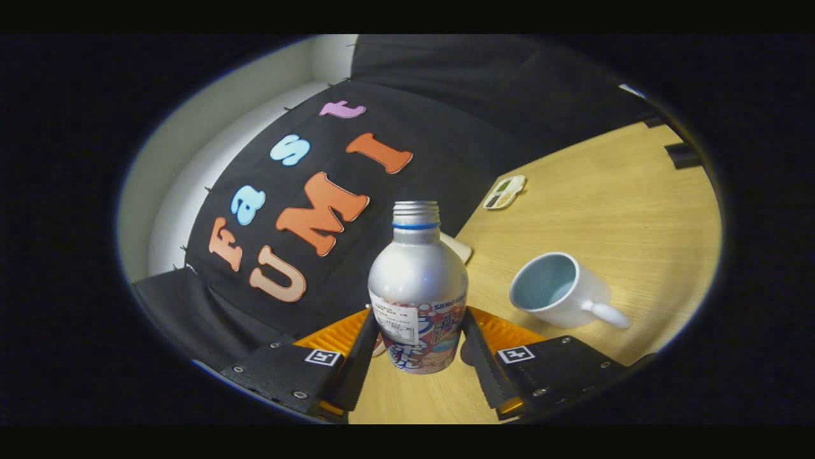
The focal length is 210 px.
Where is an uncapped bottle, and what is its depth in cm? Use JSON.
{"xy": [418, 287], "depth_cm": 10.2}
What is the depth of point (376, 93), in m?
0.731
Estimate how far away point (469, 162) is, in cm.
81.6
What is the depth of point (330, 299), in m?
0.866
